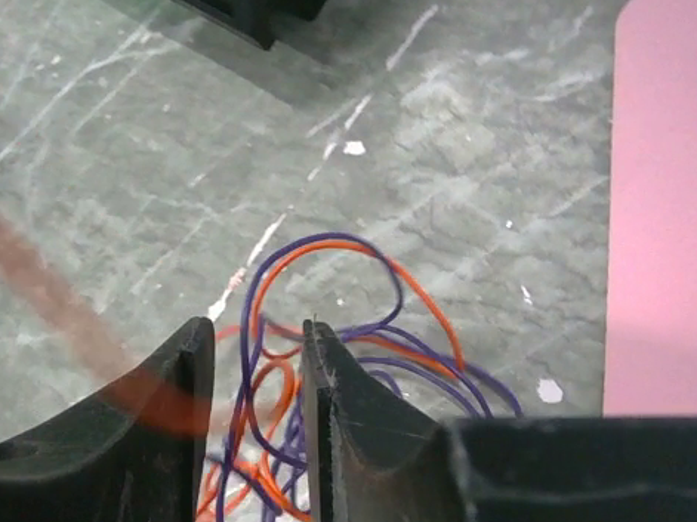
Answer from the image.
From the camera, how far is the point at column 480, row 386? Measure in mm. 206mm
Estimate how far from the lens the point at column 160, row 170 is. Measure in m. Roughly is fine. 0.29m
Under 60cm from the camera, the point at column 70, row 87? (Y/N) Y
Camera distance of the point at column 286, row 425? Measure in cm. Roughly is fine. 23cm
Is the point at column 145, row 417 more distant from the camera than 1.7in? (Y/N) Y
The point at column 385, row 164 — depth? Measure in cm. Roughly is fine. 24cm
